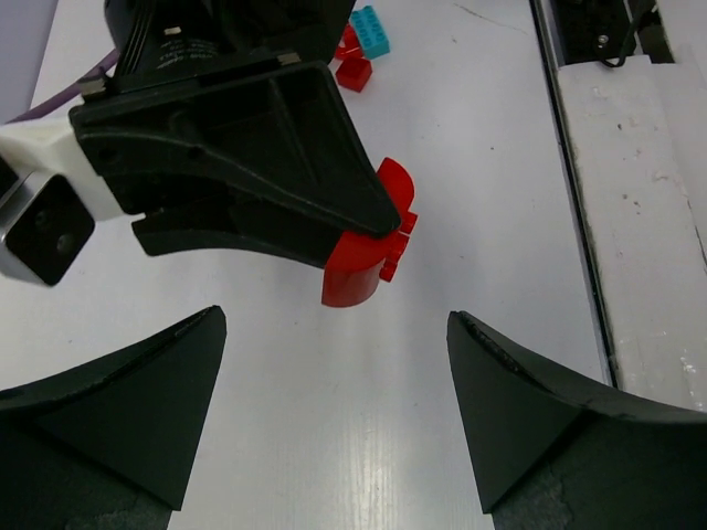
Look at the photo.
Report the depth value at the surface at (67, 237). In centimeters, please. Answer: about 20.0 centimeters
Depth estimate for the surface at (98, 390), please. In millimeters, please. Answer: about 80 millimeters
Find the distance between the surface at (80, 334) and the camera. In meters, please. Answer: about 0.489 meters
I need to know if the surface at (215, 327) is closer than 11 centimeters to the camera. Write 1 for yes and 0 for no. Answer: 0
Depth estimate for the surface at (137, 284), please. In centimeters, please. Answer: about 49.4 centimeters
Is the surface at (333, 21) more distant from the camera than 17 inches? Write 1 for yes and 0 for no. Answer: 0
